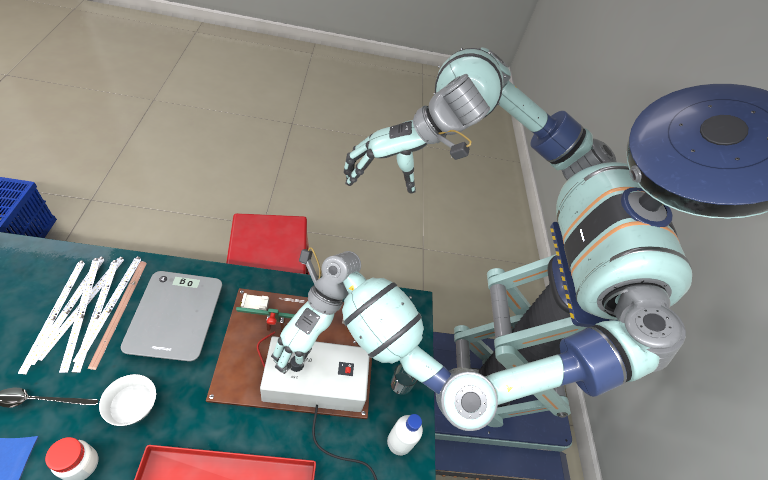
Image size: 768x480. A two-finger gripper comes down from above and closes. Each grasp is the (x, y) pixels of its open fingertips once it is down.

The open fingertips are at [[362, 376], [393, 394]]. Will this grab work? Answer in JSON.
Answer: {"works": false, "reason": "misses"}

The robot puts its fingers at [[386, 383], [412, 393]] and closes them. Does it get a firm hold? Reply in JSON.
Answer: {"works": true}

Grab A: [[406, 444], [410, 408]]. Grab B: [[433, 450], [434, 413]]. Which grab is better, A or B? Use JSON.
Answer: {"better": "A", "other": "misses"}

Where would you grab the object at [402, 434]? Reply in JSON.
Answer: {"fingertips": [[392, 420], [430, 430]]}

